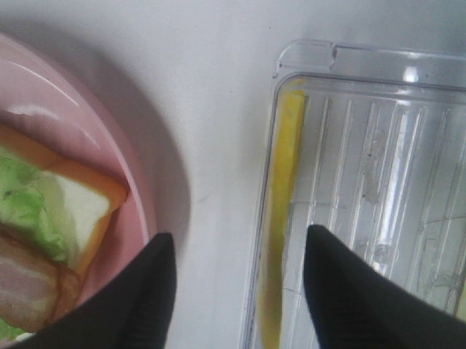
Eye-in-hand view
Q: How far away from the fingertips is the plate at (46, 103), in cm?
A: 13cm
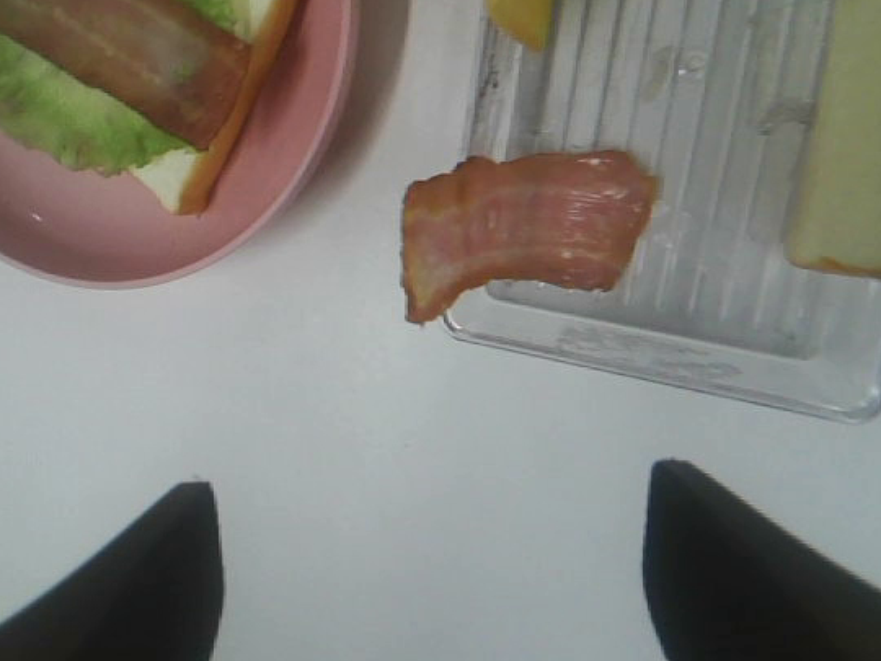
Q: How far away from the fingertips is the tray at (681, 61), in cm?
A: 22cm
